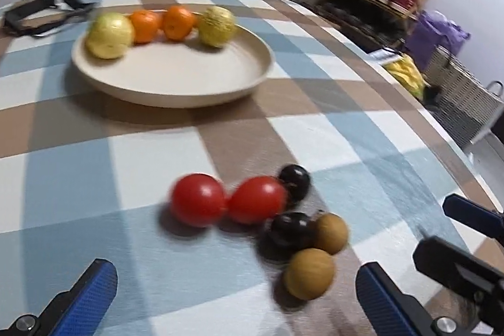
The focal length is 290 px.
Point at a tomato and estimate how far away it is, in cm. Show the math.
Position in the image: (198, 196)
Opposite edges: (170, 200), (225, 200)
Size in the image = 225 - 170 = 55 px
Physical size ~ 2.9 cm
Depth = focal length * physical size / size in the image = 290 * 2.9 / 55 = 15.3 cm
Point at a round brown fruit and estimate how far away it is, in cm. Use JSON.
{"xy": [310, 274], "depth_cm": 13.4}
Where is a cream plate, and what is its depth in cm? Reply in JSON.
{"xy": [156, 74], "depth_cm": 25.0}
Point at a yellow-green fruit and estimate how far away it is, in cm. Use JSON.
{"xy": [109, 38], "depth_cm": 22.4}
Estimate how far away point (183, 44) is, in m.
0.298
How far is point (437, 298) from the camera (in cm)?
16.0
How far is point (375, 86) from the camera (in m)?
0.354
